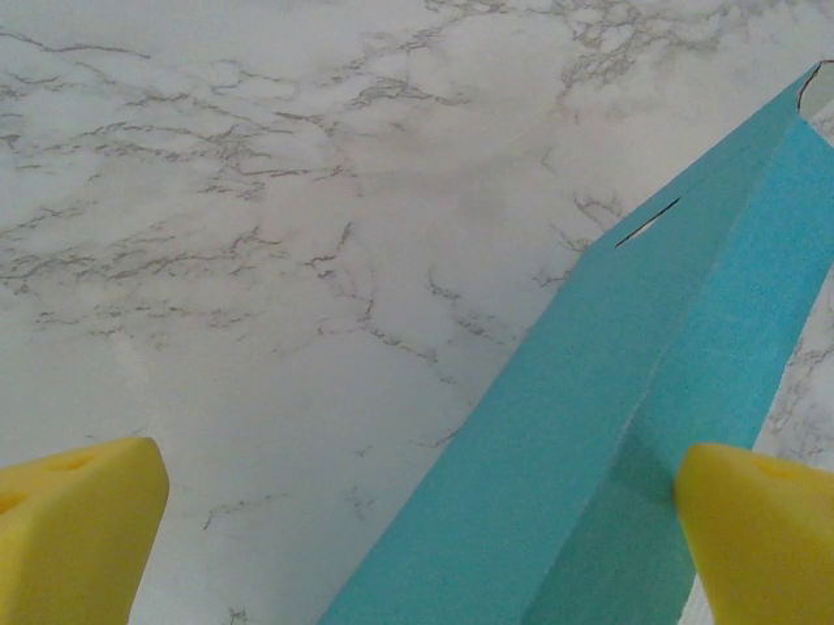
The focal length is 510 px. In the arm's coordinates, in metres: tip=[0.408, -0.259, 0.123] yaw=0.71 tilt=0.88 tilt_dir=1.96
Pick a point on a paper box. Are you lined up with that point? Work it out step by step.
Paper box: pixel (540, 521)
Spot straight below the gripper: (318, 469)
Error right in the image ≈ 0.025 m
Error up in the image ≈ -0.009 m
Image right, in the arm's axes = (cos(yaw), sin(yaw)) = (cos(0.71), sin(0.71)) = (0.758, 0.652)
Image up, in the arm's axes = (-sin(yaw), cos(yaw)) = (-0.652, 0.758)
Move = error right × image right + error up × image up = 0.025 × (0.758, 0.652) + (-0.009) × (-0.652, 0.758) = (0.025, 0.009) m
New position = tip + move = (0.408, -0.259) + (0.025, 0.009) = (0.433, -0.250) m
Distance to move = √(0.025² + 0.009²) = 0.027 m
Lined up (within 0.02 m)? 0.027 ≥ 0.02, so no
